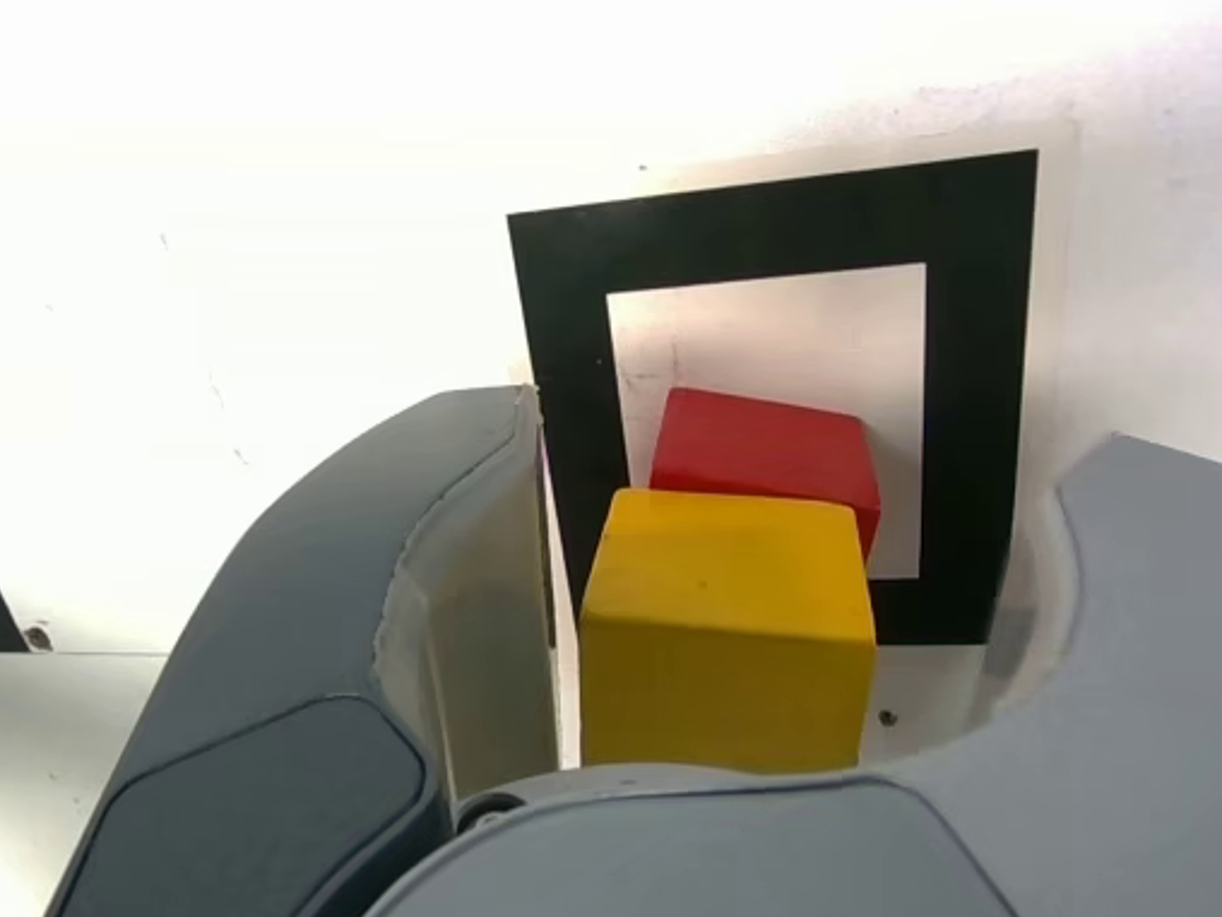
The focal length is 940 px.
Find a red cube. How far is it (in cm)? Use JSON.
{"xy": [770, 446], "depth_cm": 17.7}
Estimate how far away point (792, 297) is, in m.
0.18
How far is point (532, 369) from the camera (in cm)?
20.3
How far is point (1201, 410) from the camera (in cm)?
17.6
